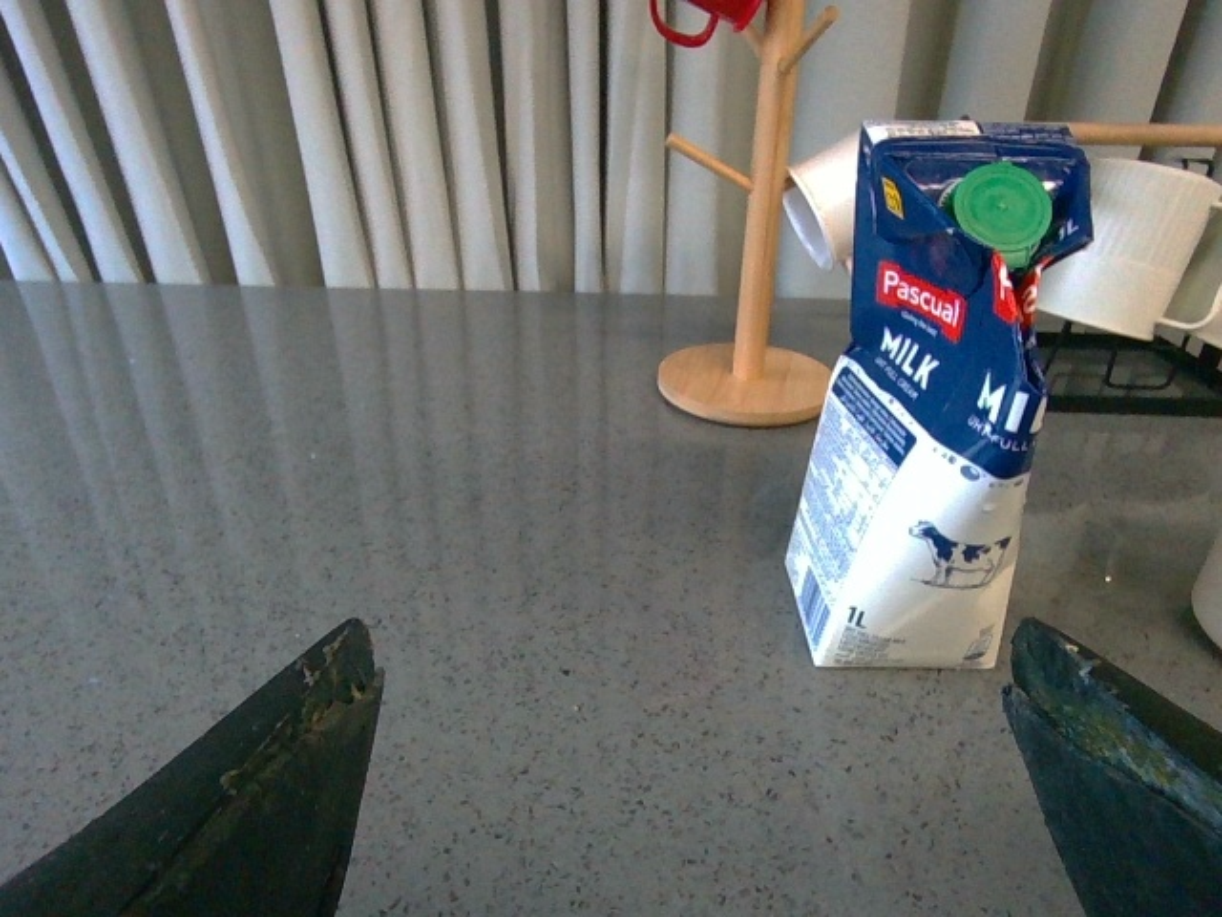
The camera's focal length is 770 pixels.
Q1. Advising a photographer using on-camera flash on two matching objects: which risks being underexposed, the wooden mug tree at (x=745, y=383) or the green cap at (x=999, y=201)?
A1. the wooden mug tree

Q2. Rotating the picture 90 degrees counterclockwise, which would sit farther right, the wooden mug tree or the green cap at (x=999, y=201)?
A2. the wooden mug tree

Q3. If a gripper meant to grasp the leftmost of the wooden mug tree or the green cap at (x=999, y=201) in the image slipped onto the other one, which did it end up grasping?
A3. the green cap

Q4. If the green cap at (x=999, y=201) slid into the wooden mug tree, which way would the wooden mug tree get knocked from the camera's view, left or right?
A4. left

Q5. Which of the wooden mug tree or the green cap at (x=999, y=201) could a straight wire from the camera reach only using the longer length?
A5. the wooden mug tree

